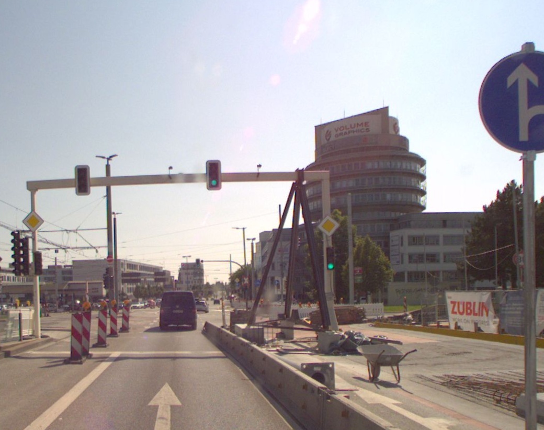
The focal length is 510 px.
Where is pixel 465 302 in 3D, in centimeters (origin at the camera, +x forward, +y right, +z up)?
(2310, 780, -374)

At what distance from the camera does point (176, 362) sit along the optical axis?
11772mm

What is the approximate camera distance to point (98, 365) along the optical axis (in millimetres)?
10768

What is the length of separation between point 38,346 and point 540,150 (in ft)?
49.6

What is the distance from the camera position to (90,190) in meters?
17.6

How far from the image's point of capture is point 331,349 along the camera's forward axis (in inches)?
586

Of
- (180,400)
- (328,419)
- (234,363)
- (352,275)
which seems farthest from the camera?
(352,275)

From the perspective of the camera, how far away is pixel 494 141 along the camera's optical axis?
11.3ft

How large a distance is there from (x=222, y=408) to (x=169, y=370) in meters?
3.93

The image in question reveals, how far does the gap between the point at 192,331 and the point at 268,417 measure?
1726 centimetres

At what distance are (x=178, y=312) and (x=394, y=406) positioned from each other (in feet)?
58.0

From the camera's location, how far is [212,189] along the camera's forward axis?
1833 centimetres

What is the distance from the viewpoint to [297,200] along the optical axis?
19.5 meters

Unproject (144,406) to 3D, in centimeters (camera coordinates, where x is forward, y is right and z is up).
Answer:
(666, -178, -264)

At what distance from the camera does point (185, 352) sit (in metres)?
13.7

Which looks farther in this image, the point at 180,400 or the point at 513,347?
the point at 513,347

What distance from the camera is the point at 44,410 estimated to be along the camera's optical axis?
20.1ft

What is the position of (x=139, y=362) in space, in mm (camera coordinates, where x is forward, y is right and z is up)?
(11546, -3199, -3478)

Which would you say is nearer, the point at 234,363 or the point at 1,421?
the point at 1,421

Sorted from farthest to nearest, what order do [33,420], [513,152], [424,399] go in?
[424,399], [33,420], [513,152]

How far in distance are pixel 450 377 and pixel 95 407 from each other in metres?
6.87

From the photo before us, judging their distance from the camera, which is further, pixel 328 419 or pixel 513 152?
pixel 328 419

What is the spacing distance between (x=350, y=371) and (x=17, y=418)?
7.51 m
